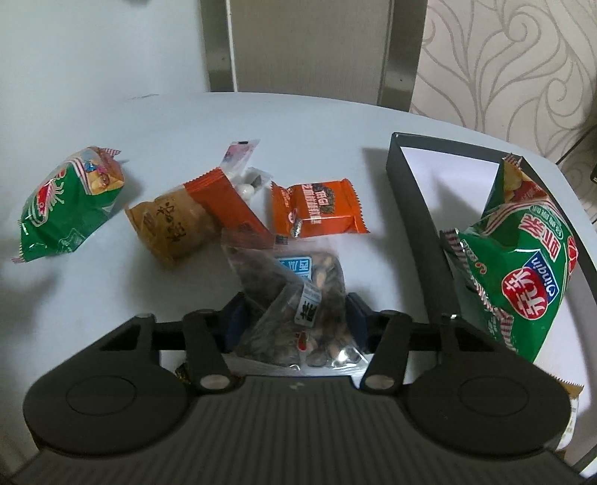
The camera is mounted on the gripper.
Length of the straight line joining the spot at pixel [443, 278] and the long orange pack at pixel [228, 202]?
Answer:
The spot at pixel [443, 278] and the long orange pack at pixel [228, 202] are 15.1 cm apart.
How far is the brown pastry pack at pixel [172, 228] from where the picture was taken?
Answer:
From the lens, the brown pastry pack at pixel [172, 228] is about 16.7 cm away.
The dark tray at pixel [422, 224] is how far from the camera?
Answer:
From the viewpoint of this photo, the dark tray at pixel [422, 224] is 17.7 cm away.
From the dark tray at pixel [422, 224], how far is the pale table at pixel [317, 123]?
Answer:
Taking depth into account, the dark tray at pixel [422, 224] and the pale table at pixel [317, 123] are 20.9 cm apart.
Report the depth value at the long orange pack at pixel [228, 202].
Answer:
From where the picture was taken, the long orange pack at pixel [228, 202] is about 19.4 cm away.
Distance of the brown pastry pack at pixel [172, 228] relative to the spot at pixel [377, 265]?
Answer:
The 3D distance between the spot at pixel [377, 265] and the brown pastry pack at pixel [172, 228] comes to 14.1 cm.
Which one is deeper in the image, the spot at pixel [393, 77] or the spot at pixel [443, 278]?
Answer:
Given the spot at pixel [443, 278] and the spot at pixel [393, 77], the farther one from the lens is the spot at pixel [393, 77].
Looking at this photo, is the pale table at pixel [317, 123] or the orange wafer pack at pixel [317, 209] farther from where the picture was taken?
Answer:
Of the pale table at pixel [317, 123] and the orange wafer pack at pixel [317, 209], the one sitting further away is the pale table.
